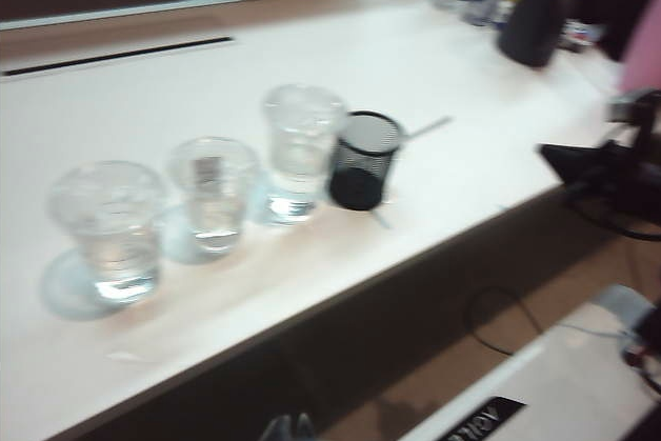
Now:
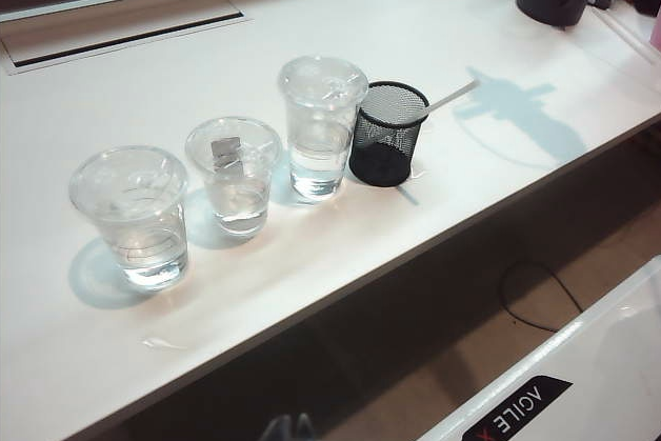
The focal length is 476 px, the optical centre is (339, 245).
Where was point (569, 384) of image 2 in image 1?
[525, 406]
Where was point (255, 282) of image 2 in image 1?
[227, 298]
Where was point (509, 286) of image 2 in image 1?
[478, 311]
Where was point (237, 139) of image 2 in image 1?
[218, 159]
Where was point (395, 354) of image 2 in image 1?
[364, 374]
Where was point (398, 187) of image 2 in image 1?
[371, 211]
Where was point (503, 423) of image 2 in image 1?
out of view
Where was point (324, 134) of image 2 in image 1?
[304, 157]
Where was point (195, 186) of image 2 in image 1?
[172, 203]
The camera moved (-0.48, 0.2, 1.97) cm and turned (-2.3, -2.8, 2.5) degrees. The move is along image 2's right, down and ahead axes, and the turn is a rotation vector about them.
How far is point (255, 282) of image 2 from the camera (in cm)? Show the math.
Match in image 1: (227, 298)
Lens distortion: small
Corrected for the turn = (227, 298) rotated by (2.3, 2.8, -2.5) degrees = (254, 283)
Disparity in x = 254 - 255 = -1 px, too small to triangulate
Depth by eye ≈ 51.0 cm
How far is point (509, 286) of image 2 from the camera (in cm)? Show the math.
Match in image 1: (478, 311)
Lens distortion: small
Corrected for the turn = (478, 311) rotated by (2.3, 2.8, -2.5) degrees = (505, 286)
Disparity in x = 505 - 509 = -4 px, too small to triangulate
Depth by eye ≈ 143.9 cm
